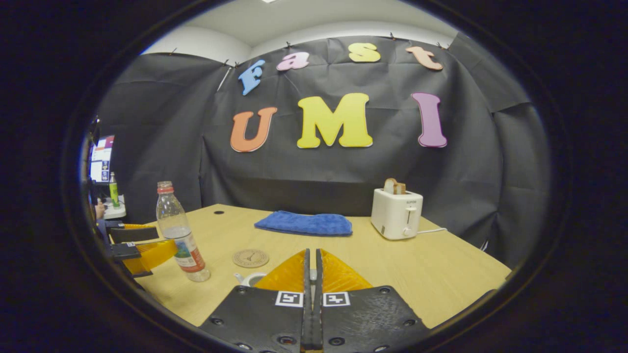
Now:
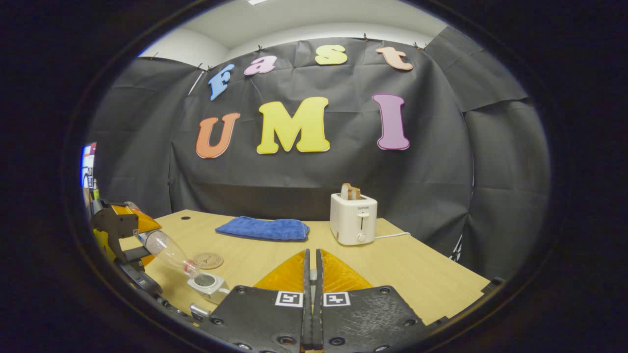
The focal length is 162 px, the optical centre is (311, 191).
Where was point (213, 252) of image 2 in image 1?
[256, 248]
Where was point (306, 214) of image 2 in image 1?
[348, 209]
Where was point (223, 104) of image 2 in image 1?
[258, 99]
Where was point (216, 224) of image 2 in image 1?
[254, 219]
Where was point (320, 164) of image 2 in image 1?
[363, 160]
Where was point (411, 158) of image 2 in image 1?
[448, 156]
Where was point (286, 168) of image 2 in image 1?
[328, 163]
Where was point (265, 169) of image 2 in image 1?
[306, 164]
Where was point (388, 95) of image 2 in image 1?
[425, 94]
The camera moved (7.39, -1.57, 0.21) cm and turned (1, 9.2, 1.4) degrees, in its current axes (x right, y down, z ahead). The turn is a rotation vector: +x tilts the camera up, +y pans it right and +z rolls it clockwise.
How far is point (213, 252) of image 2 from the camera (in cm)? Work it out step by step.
Match in image 1: (256, 248)
Lens distortion: too large to triangulate
Estimated depth ≈ 40.0 cm
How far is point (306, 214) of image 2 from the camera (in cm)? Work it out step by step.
Match in image 1: (348, 209)
Lens distortion: small
Corrected for the turn = (348, 209) rotated by (-1, -9.2, -1.4) degrees = (322, 211)
Shift in x = 322 − 306 = 16 px
Pixels from centre = 322 − 311 = 11 px
Depth = (focal length × move right − pixels from centre × move ahead) / shift = (162 × 7.39 − 11 × 0.21) / 16 = (1197.18 − 2.31) / 16 = 1194.87 / 16 = 74.7 cm
